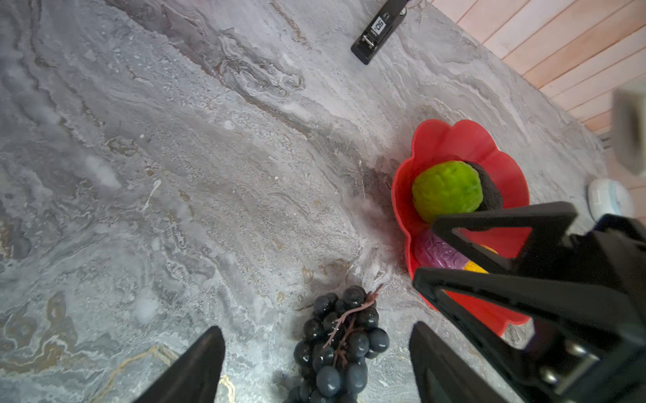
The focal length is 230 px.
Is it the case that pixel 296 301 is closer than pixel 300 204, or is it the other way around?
pixel 296 301

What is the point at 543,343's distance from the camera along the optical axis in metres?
0.108

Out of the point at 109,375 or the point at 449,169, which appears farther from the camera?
the point at 449,169

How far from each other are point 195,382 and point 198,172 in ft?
0.605

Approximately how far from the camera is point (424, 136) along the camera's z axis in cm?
28.0

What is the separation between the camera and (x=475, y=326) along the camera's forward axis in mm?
127

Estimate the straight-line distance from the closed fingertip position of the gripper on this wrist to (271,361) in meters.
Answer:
0.148

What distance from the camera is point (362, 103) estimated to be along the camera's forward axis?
1.017ft

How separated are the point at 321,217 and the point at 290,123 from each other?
108 millimetres

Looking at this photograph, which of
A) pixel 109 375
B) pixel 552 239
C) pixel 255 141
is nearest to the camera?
pixel 552 239

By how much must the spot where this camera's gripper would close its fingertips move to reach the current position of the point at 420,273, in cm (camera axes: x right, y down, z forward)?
(6.4, -1.3, 4.4)

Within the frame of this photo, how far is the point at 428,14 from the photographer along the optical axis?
1.340 feet

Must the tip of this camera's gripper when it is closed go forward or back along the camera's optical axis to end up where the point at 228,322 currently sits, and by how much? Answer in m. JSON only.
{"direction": "forward", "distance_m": 0.109}

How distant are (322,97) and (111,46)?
213mm

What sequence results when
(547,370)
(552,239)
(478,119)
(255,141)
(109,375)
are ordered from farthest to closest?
(478,119)
(255,141)
(109,375)
(552,239)
(547,370)

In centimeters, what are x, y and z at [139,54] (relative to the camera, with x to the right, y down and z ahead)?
(-17.1, -13.8, 21.8)

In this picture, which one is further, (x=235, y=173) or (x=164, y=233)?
(x=235, y=173)

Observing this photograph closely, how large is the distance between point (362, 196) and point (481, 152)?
0.650 ft

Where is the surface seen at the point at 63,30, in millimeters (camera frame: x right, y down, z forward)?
(-223, -147, 200)

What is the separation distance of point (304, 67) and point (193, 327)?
29.1 cm

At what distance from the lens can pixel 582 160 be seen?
523 millimetres

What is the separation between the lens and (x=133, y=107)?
0.208 meters

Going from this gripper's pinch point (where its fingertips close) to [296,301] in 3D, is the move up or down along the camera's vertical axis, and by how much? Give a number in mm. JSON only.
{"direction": "down", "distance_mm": 38}

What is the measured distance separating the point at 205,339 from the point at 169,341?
142 millimetres

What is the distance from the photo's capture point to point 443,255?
9.71 inches

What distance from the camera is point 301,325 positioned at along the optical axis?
0.226 m

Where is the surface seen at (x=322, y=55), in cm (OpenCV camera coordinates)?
(0.8, -18.8, 30.0)
